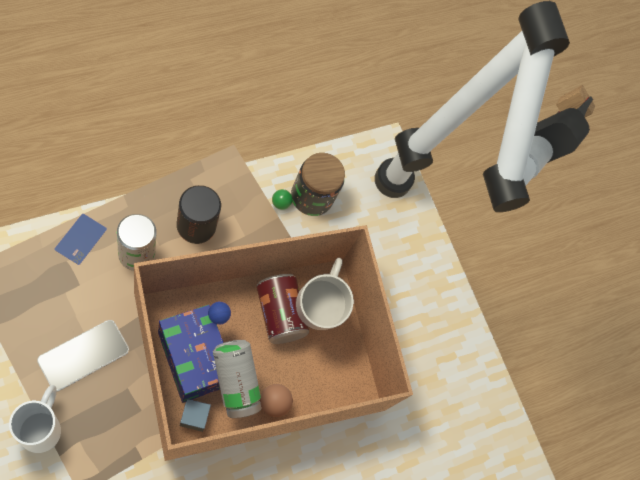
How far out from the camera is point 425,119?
113.40 inches

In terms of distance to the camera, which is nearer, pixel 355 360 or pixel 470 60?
pixel 355 360

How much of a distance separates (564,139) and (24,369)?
0.980m

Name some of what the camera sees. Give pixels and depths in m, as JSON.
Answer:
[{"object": "mug", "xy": [325, 300], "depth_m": 1.488}, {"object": "can", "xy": [198, 214], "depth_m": 1.469}]

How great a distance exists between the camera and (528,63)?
4.064 feet

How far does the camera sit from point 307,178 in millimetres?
1526

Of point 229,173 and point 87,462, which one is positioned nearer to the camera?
point 87,462

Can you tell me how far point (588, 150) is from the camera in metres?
2.972

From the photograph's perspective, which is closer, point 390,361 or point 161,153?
point 390,361

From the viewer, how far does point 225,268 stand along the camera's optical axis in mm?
1481

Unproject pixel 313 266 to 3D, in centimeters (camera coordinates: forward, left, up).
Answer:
(159.4, 1.2, -5.0)

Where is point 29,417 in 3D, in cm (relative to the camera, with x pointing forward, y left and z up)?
(139.9, 48.2, -29.5)

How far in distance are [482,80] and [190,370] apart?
66.7cm

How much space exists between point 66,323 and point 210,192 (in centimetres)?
33.9

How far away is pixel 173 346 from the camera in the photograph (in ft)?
4.591

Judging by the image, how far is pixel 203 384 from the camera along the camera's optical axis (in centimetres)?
138.8

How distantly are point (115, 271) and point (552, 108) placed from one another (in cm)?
198.0

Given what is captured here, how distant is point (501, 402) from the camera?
158.0 cm
